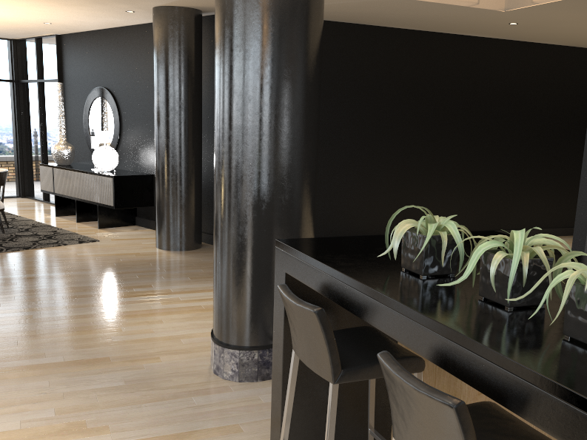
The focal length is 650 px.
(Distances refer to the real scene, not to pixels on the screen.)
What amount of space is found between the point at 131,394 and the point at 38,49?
8937 mm

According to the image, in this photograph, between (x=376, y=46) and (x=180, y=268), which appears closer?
(x=180, y=268)

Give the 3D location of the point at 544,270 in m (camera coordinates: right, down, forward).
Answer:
(0.73, 0.15, 1.88)

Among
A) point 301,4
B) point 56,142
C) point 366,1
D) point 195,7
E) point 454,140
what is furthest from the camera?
point 56,142

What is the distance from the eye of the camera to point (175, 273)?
664 centimetres

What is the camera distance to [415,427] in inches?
66.2

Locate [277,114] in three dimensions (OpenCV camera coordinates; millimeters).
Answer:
(-87, -593, 3761)

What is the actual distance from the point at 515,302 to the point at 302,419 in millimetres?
1367

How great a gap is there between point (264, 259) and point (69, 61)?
7839 mm

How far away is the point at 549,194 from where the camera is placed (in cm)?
961

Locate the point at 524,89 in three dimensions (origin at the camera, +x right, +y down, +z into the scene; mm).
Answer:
(3208, -1803, 9139)

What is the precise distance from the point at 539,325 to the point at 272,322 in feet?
7.83

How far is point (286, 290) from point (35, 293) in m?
4.01

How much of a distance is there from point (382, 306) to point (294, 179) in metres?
2.00

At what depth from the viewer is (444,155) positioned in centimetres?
881

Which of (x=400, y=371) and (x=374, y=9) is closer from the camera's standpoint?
(x=400, y=371)

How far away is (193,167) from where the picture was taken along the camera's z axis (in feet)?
25.3

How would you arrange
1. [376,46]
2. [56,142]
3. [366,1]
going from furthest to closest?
[56,142] > [376,46] > [366,1]

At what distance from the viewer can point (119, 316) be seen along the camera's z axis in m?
5.17

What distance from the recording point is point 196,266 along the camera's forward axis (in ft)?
23.0

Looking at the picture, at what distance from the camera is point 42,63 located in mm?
11097

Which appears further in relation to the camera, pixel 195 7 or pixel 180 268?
pixel 195 7

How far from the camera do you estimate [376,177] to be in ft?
27.8
